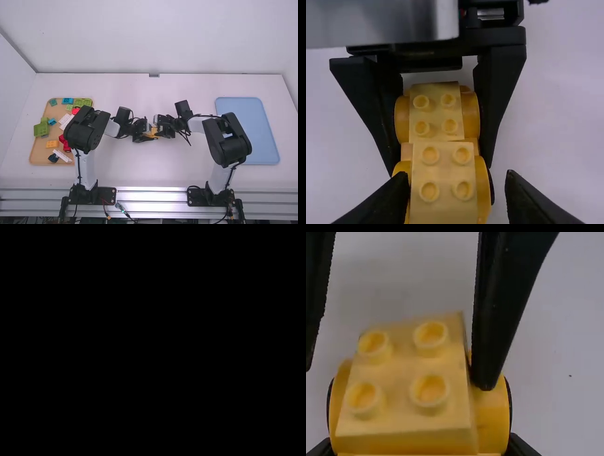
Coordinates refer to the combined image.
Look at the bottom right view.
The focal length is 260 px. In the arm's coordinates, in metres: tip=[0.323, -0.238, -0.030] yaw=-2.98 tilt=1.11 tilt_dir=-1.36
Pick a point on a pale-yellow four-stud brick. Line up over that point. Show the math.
Pale-yellow four-stud brick: pixel (409, 417)
Where the gripper would land: (419, 450)
Offset right in the picture ≈ 0.001 m
Offset up in the picture ≈ -0.004 m
Picture right, in the arm's axes = (cos(yaw), sin(yaw)) = (cos(-2.98), sin(-2.98)) = (-0.987, -0.161)
Picture up, in the arm's axes = (-sin(yaw), cos(yaw)) = (0.161, -0.987)
Move = offset right * picture right + offset up * picture up = 0.001 * (-0.987, -0.161) + (-0.004) * (0.161, -0.987) = (-0.002, 0.004) m
Target = tip + move = (0.323, -0.238) + (-0.002, 0.004) = (0.321, -0.234) m
Distance to move = sqrt((-0.002)^2 + 0.004^2) = 0.004 m
Lined up before moving (within 0.02 m)? 0.004 < 0.02, so yes
